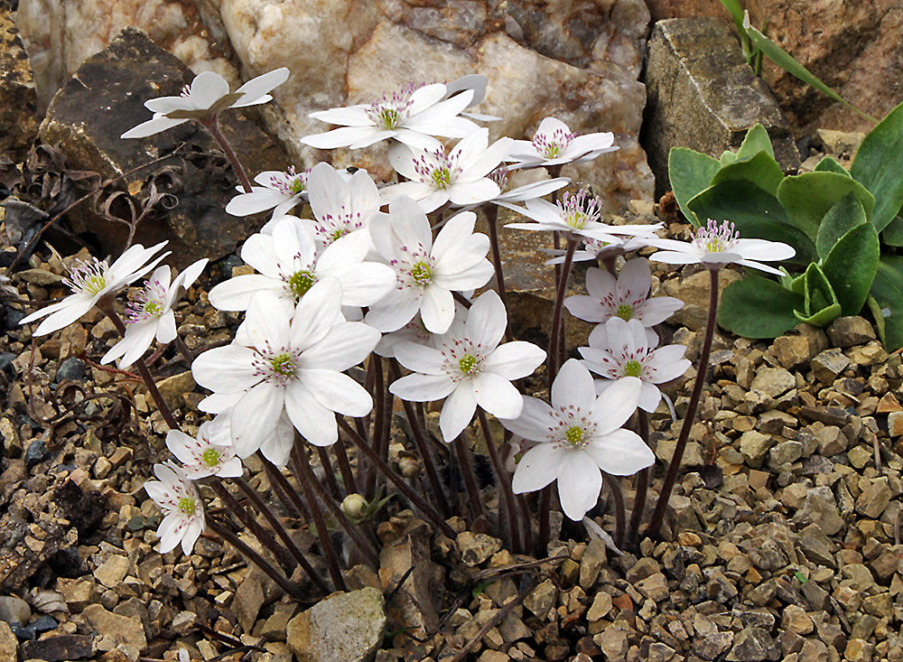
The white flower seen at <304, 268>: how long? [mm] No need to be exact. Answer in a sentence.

The longest visible dimension of the white flower seen at <304, 268> is 32 millimetres.

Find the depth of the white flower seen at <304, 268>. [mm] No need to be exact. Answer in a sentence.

From where the picture was taken, the white flower seen at <304, 268> is about 240 millimetres away.

